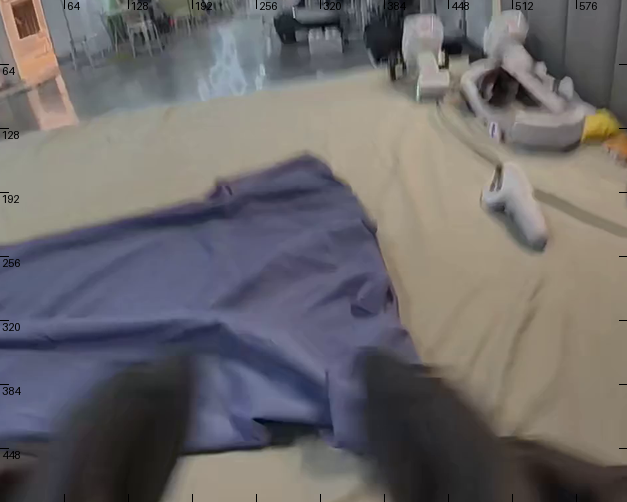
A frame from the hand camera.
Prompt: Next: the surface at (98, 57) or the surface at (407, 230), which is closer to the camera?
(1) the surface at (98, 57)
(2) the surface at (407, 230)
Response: (2) the surface at (407, 230)

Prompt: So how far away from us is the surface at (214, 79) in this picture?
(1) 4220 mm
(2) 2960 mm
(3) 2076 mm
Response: (2) 2960 mm

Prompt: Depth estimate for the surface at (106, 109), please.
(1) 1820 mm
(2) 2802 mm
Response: (2) 2802 mm

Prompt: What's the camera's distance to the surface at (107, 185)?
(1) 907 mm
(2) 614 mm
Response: (2) 614 mm

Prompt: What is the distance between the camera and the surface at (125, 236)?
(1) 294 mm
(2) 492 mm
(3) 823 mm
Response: (2) 492 mm

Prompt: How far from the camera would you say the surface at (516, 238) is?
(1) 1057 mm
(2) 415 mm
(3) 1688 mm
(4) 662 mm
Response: (2) 415 mm

